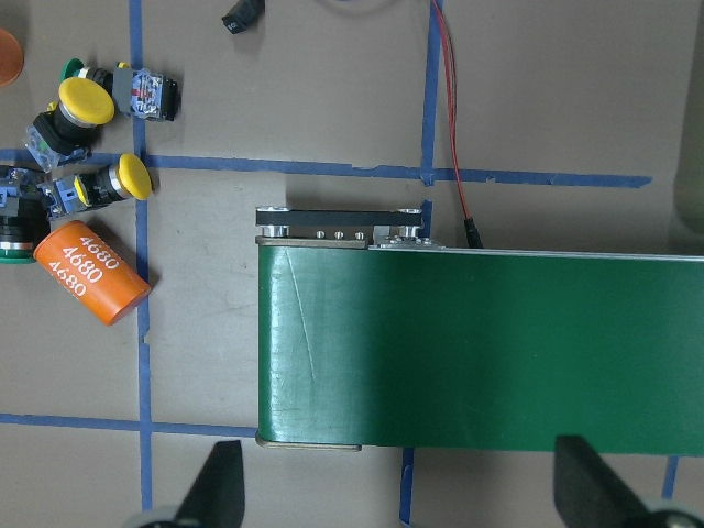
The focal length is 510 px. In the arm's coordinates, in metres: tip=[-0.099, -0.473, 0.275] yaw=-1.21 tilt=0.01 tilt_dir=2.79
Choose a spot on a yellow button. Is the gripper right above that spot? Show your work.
Yellow button: pixel (84, 98)
Going straight down, the gripper lands at: (376, 310)
Gap right in the picture ≈ -0.209 m
Gap up in the picture ≈ 0.156 m
Picture right, in the arm's axes = (cos(yaw), sin(yaw)) = (cos(-1.21), sin(-1.21)) = (0.353, -0.936)
Picture up, in the arm's axes = (-sin(yaw), cos(yaw)) = (0.936, 0.353)
Move = gap right × picture right + gap up × picture up = -0.209 × (0.353, -0.936) + 0.156 × (0.936, 0.353) = (0.072, 0.251) m
Target = tip + move = (-0.099, -0.473) + (0.072, 0.251) = (-0.027, -0.222) m
Length of the move = √(0.072² + 0.251²) = 0.261 m
Lined up (within 0.02 m)? 0.261 ≥ 0.02, so no
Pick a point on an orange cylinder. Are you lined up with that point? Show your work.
Orange cylinder: pixel (74, 255)
Going straight down, the gripper lands at: (376, 310)
Gap right in the picture ≈ -0.234 m
Gap up in the picture ≈ 0.040 m
Picture right, in the arm's axes = (cos(yaw), sin(yaw)) = (cos(-1.21), sin(-1.21)) = (0.353, -0.936)
Picture up, in the arm's axes = (-sin(yaw), cos(yaw)) = (0.936, 0.353)
Move = gap right × picture right + gap up × picture up = -0.234 × (0.353, -0.936) + 0.040 × (0.936, 0.353) = (-0.045, 0.233) m
Target = tip + move = (-0.099, -0.473) + (-0.045, 0.233) = (-0.144, -0.240) m
Length of the move = √((-0.045)² + 0.233²) = 0.237 m
Lined up (within 0.02 m)? 0.237 ≥ 0.02, so no
